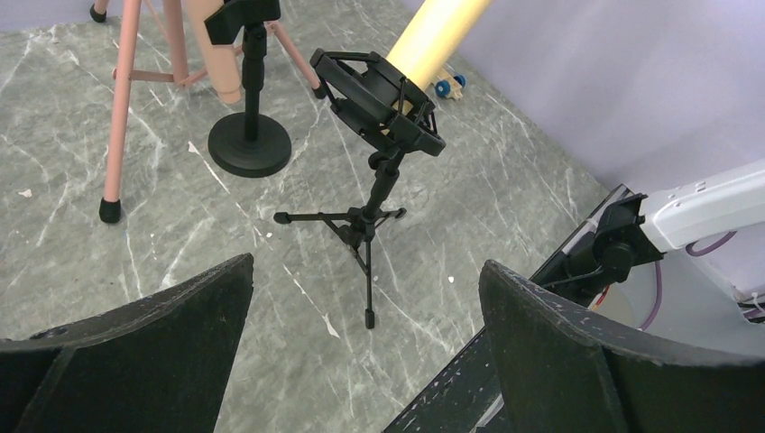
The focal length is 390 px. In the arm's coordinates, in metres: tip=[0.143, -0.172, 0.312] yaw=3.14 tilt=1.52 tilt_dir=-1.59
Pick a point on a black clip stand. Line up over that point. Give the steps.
Black clip stand: at (397, 131)
Spot straight below the gripper: (277, 406)
Offset right in the picture ≈ 0.021 m
Offset up in the picture ≈ 0.102 m
Picture right, in the arm's axes = (cos(yaw), sin(yaw)) = (cos(3.14), sin(3.14)) = (-1.000, 0.002)
Picture up, in the arm's axes = (-sin(yaw), cos(yaw)) = (-0.002, -1.000)
Move = offset right · picture right + offset up · picture up = 0.021 · (-1.000, 0.002) + 0.102 · (-0.002, -1.000) = (-0.021, -0.102) m
Target = tip + move = (0.143, -0.172) + (-0.021, -0.102) = (0.122, -0.274) m
Distance to move = √((-0.021)² + (-0.102)²) = 0.104 m
Lined up before moving (within 0.02 m)? 0.104 ≥ 0.02, so no
